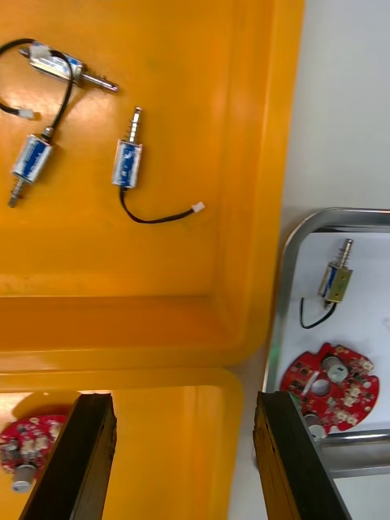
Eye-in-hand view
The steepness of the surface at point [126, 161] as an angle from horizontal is 1°.
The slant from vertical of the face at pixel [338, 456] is 15°.
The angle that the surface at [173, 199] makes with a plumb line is 89°.
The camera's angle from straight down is 19°.
